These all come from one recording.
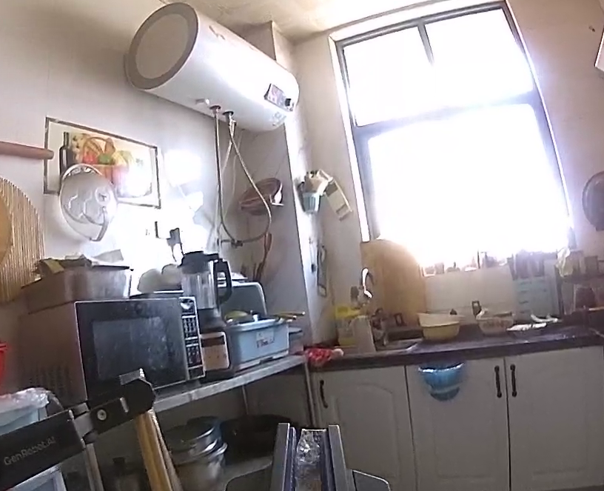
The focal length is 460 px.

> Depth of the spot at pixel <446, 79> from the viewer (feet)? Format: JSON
{"answer_ft": 8}
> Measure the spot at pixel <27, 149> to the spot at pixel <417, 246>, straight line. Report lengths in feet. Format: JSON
{"answer_ft": 6}
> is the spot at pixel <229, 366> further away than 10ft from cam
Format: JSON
{"answer": false}
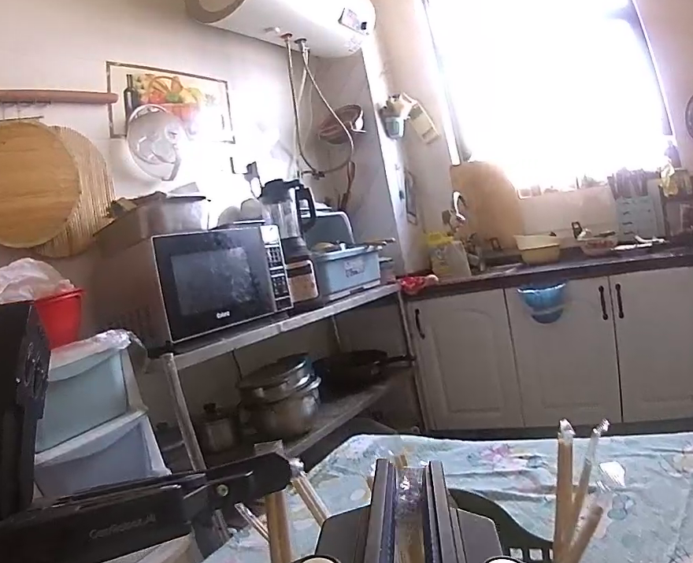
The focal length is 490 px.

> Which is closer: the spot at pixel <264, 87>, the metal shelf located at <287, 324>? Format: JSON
{"answer": "metal shelf located at <287, 324>"}
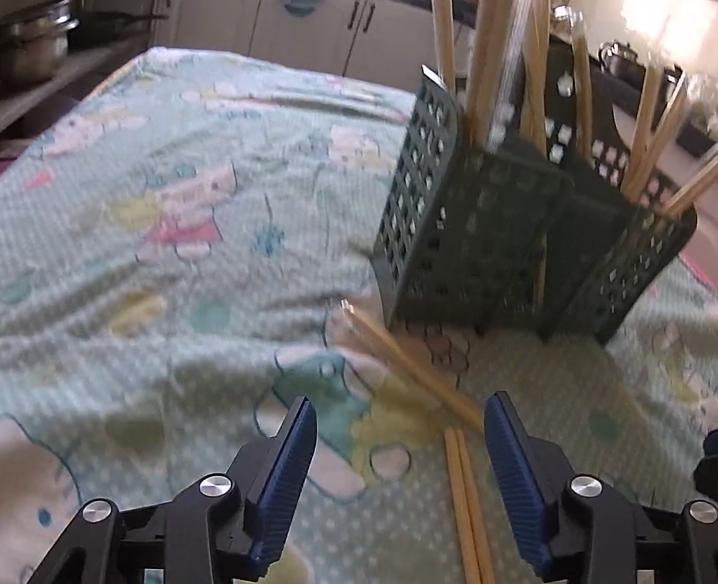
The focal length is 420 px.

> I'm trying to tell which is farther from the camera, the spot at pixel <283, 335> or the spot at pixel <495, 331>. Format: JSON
{"answer": "spot at pixel <495, 331>"}
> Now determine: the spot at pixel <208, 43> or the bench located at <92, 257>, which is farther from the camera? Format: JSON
{"answer": "spot at pixel <208, 43>"}
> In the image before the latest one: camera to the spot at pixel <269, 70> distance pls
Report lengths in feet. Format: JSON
{"answer_ft": 7}
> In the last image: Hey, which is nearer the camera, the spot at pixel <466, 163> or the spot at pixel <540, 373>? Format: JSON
{"answer": "spot at pixel <466, 163>"}
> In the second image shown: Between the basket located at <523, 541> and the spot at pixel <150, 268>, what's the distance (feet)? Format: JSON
{"answer_ft": 3}
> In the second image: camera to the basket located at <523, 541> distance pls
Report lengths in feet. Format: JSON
{"answer_ft": 1}
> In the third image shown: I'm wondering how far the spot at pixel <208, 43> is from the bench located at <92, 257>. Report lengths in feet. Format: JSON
{"answer_ft": 5}
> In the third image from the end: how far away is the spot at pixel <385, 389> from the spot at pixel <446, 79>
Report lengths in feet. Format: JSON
{"answer_ft": 6}
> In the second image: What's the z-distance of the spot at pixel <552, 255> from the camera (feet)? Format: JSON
{"answer_ft": 7}
